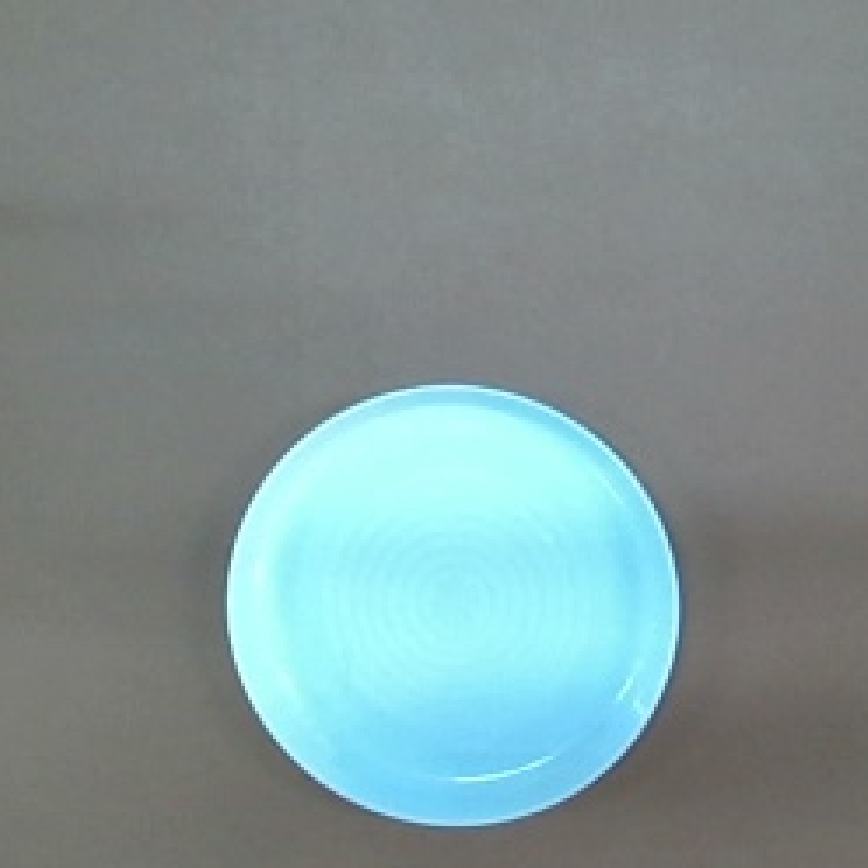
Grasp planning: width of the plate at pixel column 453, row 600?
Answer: Approximately 7.3 inches.
